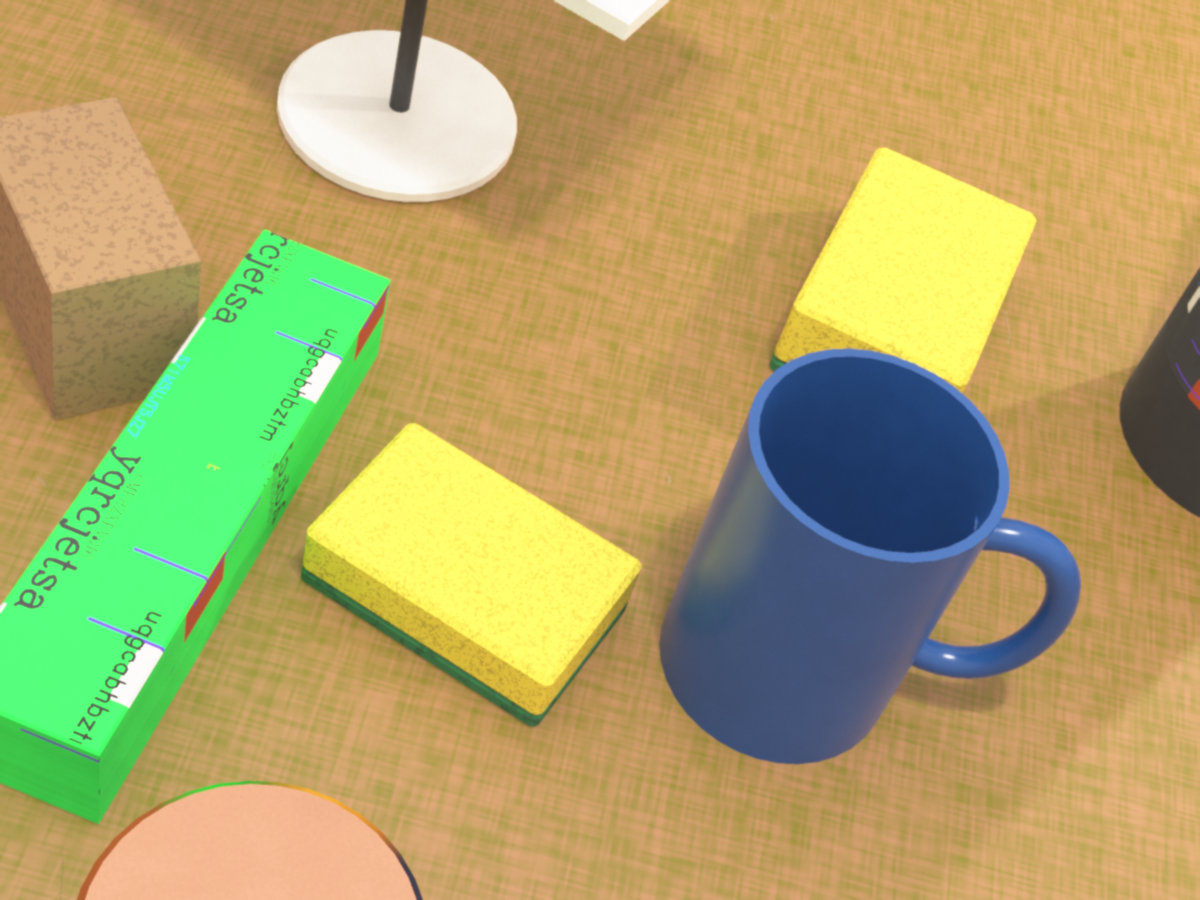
Query: From the camera's point of view, which is nearer: the sponge at (910, 271) or the box at (177, 520)? Answer in JSON.
Result: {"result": "box"}
Query: From where this photo was taken, how far away is the mug at (825, 606) (centimetres)? Answer in JSON.
Result: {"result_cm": 52.0}
Query: depth check: pixel (699, 201) beyond pixel (129, 536)? Answer in JSON.
Result: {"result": true}
Query: Check whether the distance from the camera to pixel (856, 625) exceeds 30 centimeters. Answer in JSON.
Result: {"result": true}
Query: Is it pixel (901, 411) or pixel (1037, 510) that's farther from the camera? Answer in JSON.
Result: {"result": "pixel (1037, 510)"}
